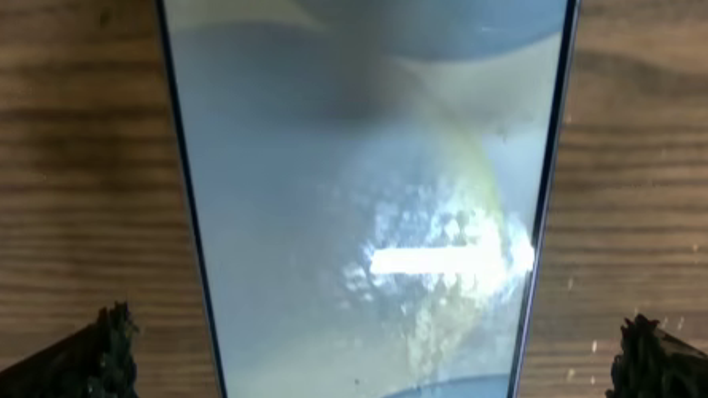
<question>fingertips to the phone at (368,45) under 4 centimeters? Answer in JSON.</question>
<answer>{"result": false}</answer>
